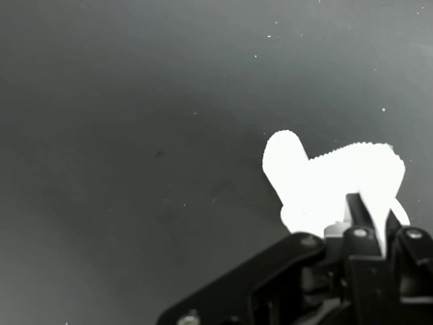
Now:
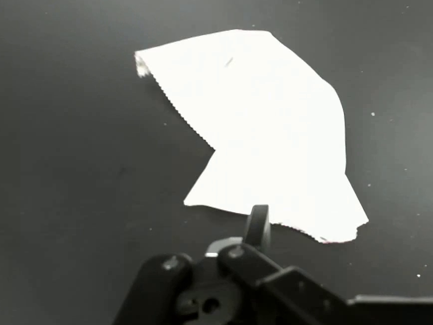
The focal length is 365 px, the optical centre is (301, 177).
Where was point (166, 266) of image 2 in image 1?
on the gripper
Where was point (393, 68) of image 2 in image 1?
[406, 69]
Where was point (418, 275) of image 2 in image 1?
hidden
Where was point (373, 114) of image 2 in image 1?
[383, 109]
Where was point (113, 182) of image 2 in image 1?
[150, 163]
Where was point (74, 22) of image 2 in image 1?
[113, 16]
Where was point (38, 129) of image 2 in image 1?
[84, 114]
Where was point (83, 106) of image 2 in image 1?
[123, 95]
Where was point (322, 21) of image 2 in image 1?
[342, 21]
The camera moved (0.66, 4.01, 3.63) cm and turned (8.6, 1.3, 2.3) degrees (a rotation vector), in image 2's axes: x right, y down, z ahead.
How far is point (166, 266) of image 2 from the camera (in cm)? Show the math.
Match in image 1: it moves with the camera, so can't triangulate
Depth by eye ≈ 10.4 cm
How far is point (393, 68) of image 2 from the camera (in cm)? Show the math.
Match in image 1: (406, 69)
Lens distortion: small
Without the rotation = (406, 69) rotated by (-8.6, -1.3, -2.3) degrees = (391, 123)
Parallax in y = 123 − 68 = 55 px
Pixels from centre = 123 − 177 = -54 px
Depth = (focal length × move down − pixels from centre × move ahead) ÷ parallax = (365 × 4.01 − (-54) × 3.63) ÷ 55 = (1463.65 − (-196.02)) ÷ 55 = 1659.67 ÷ 55 = 30.2 cm
